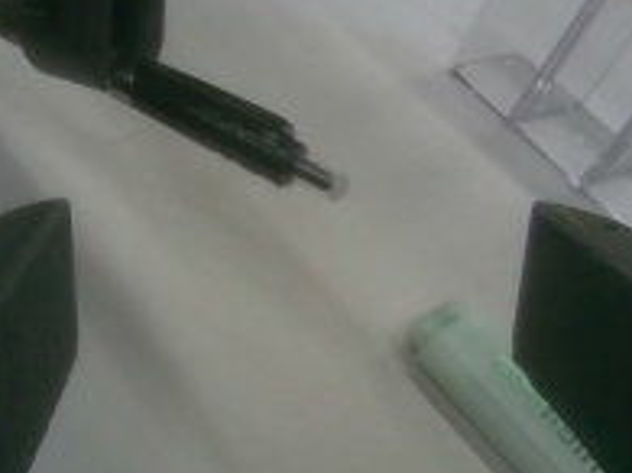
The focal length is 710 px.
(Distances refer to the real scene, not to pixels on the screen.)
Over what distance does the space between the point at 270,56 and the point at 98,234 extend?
12.8cm

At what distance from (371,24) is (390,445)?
0.22 metres

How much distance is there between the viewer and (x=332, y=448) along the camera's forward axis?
0.619 feet

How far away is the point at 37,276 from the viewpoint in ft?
0.26

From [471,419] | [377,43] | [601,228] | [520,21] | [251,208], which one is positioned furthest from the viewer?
[377,43]

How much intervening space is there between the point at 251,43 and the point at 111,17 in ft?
0.46

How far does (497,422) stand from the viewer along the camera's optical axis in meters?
0.20

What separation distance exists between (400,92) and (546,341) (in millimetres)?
226

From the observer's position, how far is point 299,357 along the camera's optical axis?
0.20 m

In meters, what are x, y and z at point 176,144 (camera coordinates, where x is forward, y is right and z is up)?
(0.243, -0.049, 0.033)

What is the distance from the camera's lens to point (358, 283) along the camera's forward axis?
0.23m

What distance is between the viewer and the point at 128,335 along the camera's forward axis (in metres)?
0.19

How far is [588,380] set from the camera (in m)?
0.09

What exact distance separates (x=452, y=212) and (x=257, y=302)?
3.70 inches

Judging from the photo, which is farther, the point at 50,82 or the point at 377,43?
the point at 377,43

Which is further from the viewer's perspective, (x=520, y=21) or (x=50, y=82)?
(x=520, y=21)

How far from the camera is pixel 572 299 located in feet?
0.31

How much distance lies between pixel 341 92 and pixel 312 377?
139 millimetres

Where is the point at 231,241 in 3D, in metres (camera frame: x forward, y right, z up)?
(0.223, -0.027, -0.001)

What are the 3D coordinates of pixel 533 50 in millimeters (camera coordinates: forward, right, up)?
(303, 90, 78)

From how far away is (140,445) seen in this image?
0.560ft

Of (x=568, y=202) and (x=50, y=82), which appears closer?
(x=50, y=82)

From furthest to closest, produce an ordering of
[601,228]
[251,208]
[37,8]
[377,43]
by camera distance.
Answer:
[377,43] > [251,208] > [37,8] > [601,228]
